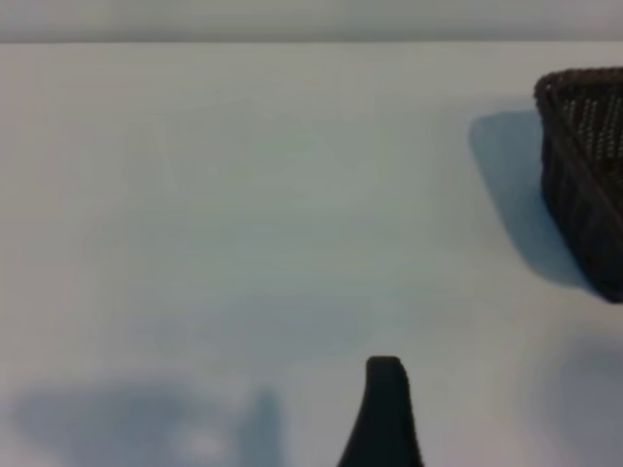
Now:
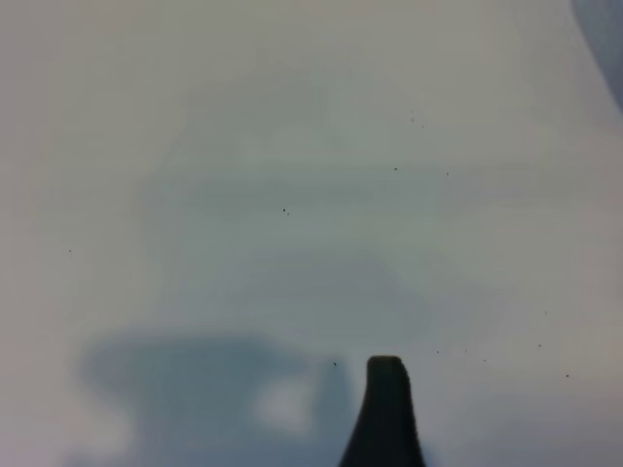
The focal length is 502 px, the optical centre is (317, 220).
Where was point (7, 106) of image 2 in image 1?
out of view
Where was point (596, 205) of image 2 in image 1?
[477, 324]
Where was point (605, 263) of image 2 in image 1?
[484, 379]
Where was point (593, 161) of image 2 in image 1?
[476, 283]
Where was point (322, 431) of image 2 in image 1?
out of view
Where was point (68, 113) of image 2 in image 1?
out of view
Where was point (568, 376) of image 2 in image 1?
out of view
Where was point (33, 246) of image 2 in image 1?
out of view
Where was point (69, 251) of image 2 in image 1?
out of view
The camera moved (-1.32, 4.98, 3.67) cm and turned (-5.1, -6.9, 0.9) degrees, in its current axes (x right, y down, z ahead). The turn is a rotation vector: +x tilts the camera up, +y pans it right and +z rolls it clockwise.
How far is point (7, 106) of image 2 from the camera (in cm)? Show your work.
In image 1: out of view, so can't triangulate
Depth by eye: about 31.5 cm
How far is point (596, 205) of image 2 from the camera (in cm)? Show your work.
In image 1: (477, 324)
Lens distortion: small
With the camera's turn undone = (477, 324) rotated by (5.1, 6.9, -0.9) degrees = (545, 279)
Shift in y = 279 - 205 = 74 px
Pixels from centre = 279 - 220 = 59 px
Depth = (focal length * move down - pixels from centre * move ahead) / shift = (502 * 4.98 - 59 * 3.67) / 74 = (2499.96 - 216.53) / 74 = 2283.43 / 74 = 30.9 cm
